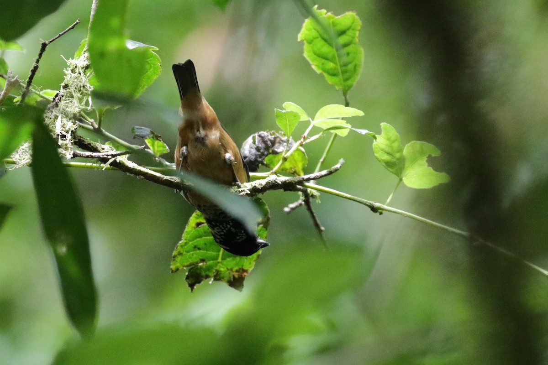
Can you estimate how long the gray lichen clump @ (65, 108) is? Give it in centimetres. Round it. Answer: About 7 cm.
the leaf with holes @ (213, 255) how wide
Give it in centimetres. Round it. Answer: About 5 cm.
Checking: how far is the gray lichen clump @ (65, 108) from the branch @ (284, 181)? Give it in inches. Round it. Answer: About 5 in.
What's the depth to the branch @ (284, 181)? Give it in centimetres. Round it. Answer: About 41 cm.
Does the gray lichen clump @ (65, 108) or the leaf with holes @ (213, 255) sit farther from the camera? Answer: The leaf with holes.
